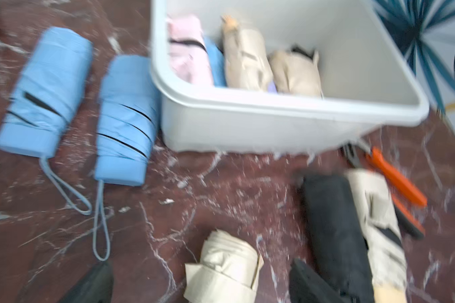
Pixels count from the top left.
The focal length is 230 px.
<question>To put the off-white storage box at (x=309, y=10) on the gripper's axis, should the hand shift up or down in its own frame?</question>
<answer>up</answer>
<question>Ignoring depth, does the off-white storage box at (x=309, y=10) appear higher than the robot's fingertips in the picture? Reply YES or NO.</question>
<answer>YES</answer>
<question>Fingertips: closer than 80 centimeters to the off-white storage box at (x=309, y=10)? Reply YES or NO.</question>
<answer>YES</answer>
